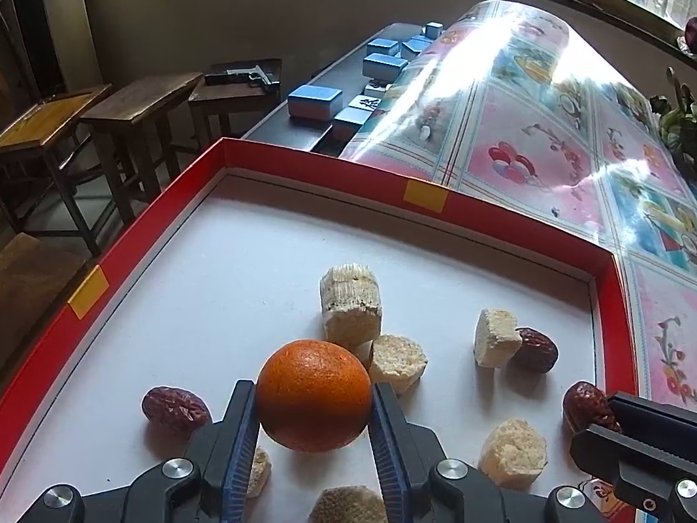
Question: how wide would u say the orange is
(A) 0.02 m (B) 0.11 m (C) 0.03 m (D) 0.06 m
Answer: (C) 0.03 m

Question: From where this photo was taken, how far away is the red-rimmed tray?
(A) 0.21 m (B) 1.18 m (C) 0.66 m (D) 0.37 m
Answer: (A) 0.21 m

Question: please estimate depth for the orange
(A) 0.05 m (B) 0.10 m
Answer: (B) 0.10 m

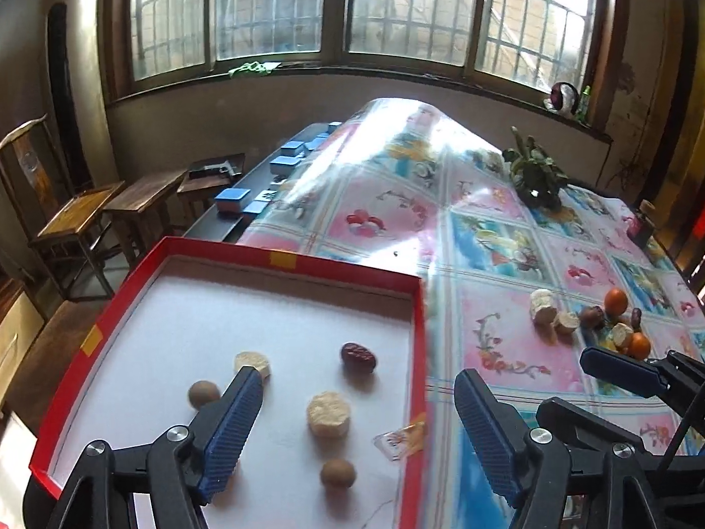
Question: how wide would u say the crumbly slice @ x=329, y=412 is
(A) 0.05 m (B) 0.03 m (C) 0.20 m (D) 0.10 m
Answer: (B) 0.03 m

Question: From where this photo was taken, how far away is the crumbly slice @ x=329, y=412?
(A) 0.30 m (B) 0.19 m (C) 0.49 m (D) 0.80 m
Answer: (B) 0.19 m

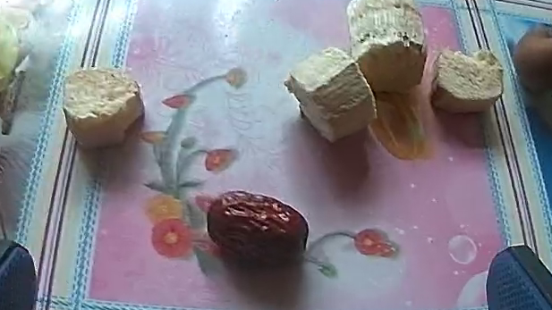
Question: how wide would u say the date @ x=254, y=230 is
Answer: 0.03 m

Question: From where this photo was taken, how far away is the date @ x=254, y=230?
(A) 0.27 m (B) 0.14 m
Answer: (B) 0.14 m

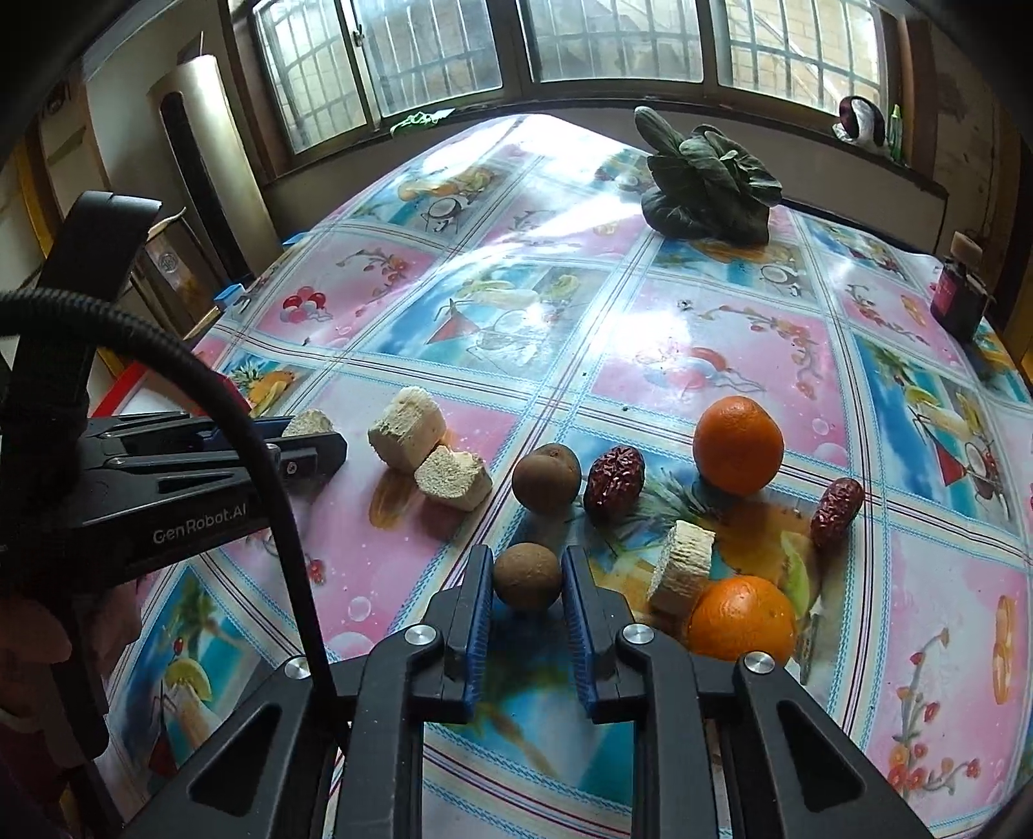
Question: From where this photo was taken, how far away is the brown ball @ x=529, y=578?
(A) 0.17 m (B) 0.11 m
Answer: (B) 0.11 m

